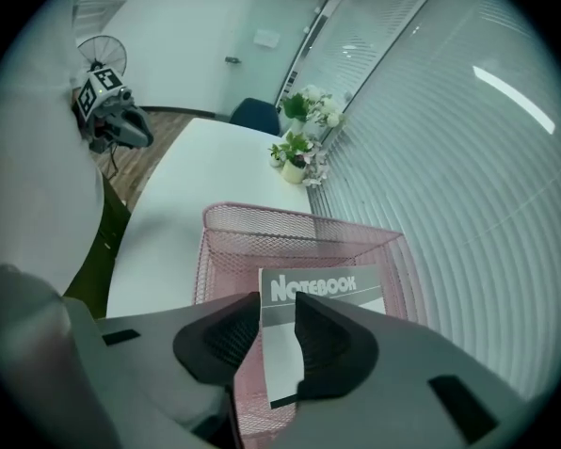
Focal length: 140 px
Operator: What depth would a depth sensor at the camera report for the point at (409, 250)? In centimeters, please.
Robot: Roughly 23.6 centimeters
Operator: Find the distance between the point at (164, 275) and the camera. In centimeters, please.
Robot: Roughly 28.0 centimeters
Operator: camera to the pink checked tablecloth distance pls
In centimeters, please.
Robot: I can't tell, because I don't see any pink checked tablecloth.
Operator: Is there a notebook in view? Reply YES or NO.
Robot: YES
